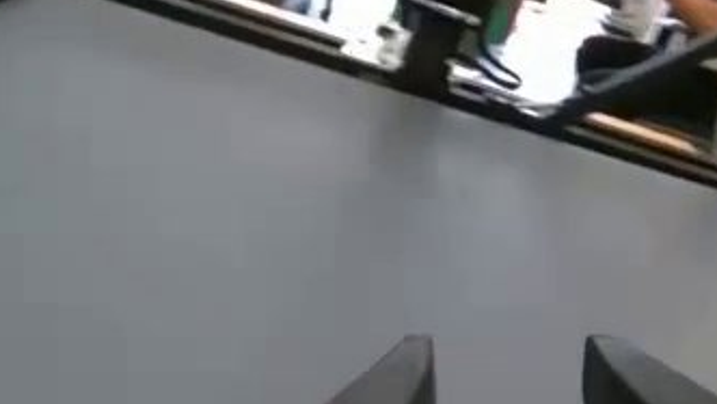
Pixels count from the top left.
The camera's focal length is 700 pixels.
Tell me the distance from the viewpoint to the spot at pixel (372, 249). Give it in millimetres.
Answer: Approx. 443 mm
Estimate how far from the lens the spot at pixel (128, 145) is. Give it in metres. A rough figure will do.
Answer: Approx. 0.48 m
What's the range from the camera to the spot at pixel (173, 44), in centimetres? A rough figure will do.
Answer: Approx. 69 cm
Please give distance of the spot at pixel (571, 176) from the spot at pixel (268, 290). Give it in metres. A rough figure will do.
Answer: Approx. 0.38 m
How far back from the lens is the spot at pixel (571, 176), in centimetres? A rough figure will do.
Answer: Approx. 65 cm
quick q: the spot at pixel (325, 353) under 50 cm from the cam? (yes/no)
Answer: Yes
